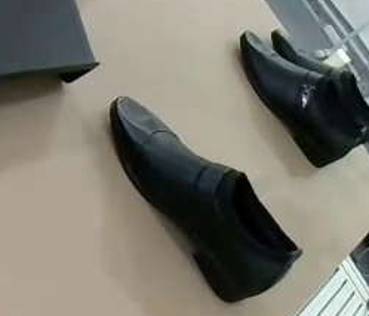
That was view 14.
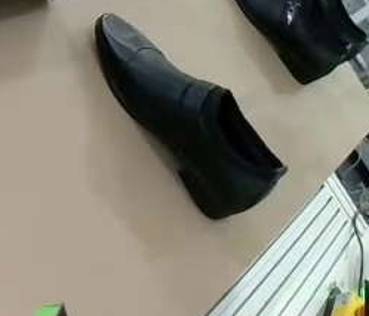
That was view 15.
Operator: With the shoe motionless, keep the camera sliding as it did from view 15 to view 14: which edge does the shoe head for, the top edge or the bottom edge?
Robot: the bottom edge
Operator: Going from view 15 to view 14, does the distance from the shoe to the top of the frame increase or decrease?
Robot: increase
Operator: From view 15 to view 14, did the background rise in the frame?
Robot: no
